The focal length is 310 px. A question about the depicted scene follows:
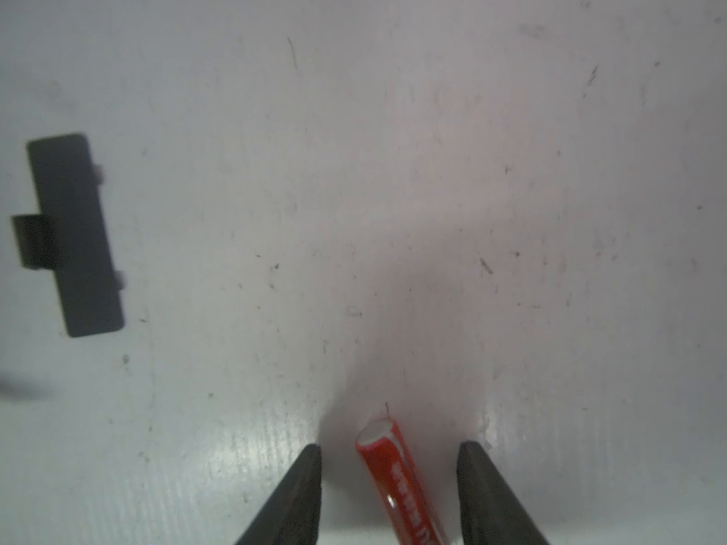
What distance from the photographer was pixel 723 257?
0.09 m

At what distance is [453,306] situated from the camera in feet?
0.30

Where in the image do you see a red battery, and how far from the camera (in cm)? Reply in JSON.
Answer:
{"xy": [396, 476], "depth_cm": 8.4}

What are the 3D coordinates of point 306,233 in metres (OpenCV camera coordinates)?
(-0.017, -0.011, 0.094)

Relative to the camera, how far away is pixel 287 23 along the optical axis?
9.3 cm

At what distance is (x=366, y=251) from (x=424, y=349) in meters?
0.03

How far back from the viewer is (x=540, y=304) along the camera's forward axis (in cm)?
9.1

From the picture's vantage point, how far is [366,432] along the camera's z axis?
0.09m

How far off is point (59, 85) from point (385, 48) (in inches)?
3.88

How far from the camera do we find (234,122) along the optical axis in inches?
3.71

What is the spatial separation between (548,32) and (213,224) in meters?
0.11

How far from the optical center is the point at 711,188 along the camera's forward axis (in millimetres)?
87

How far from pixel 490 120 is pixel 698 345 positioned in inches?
3.50

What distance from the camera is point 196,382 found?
96 mm

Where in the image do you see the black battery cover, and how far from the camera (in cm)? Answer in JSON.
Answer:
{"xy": [71, 236], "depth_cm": 9.5}

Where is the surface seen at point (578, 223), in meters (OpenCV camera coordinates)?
(0.064, -0.014, 0.090)
